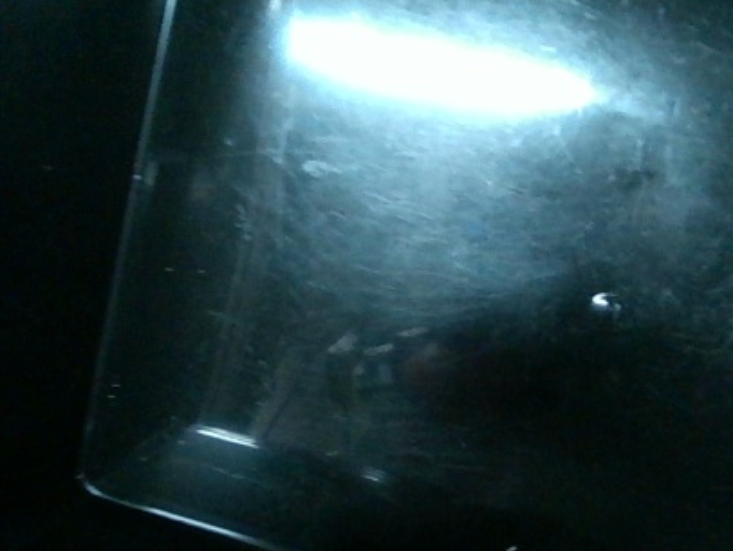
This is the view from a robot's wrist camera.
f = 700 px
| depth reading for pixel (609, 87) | 19.7 centimeters |
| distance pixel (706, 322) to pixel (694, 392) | 2.2 centimeters |
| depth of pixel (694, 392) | 20.1 centimeters |
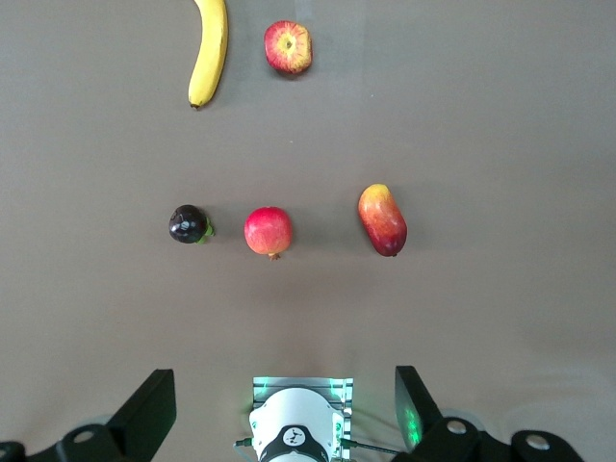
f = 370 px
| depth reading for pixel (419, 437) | 11.7 centimeters |
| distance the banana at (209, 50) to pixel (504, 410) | 83.4 centimeters |
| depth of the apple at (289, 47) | 51.7 centimeters |
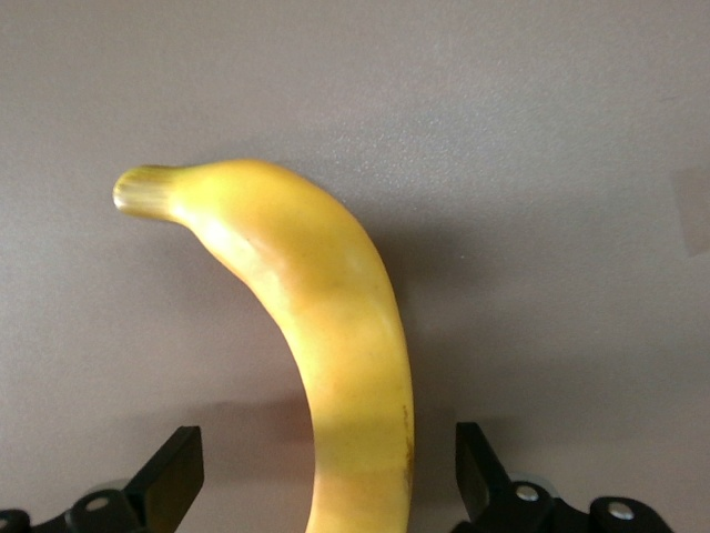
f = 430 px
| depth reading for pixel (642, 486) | 15.7 centimeters |
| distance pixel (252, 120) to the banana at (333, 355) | 8.5 centimeters |
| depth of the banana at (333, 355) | 12.1 centimeters |
